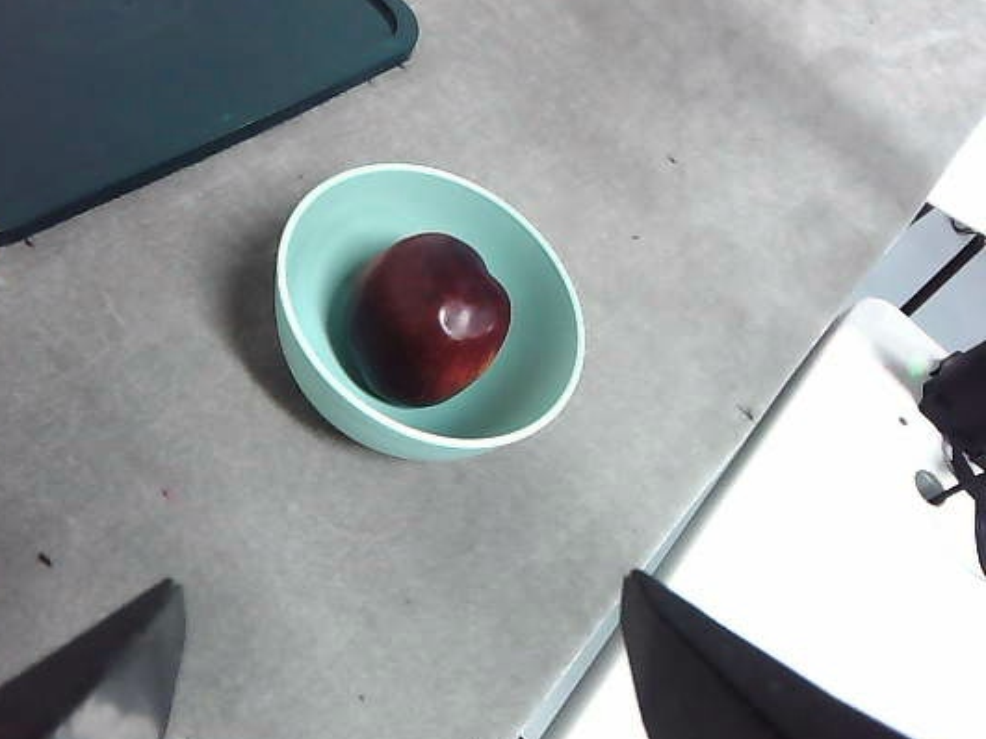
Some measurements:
Input: How distant is the bowl at (338, 259) from the gripper fingertips? Round it.
Output: 25 cm
Input: Determine if the end effector, advanced 46 cm along its pointing direction, would still be short of the plum at (431, 320).
Output: no
